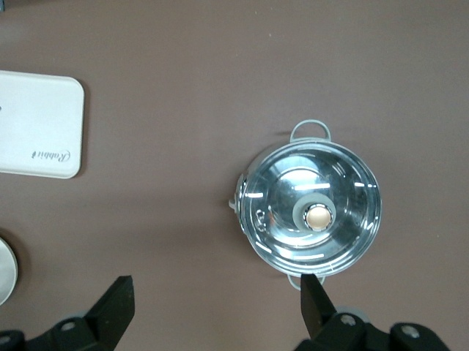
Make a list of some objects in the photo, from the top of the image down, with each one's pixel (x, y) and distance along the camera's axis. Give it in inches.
1. white plastic box: [41, 115]; 24.2 in
2. glass lid pot: [308, 205]; 17.9 in
3. white round object: [318, 218]; 17.6 in

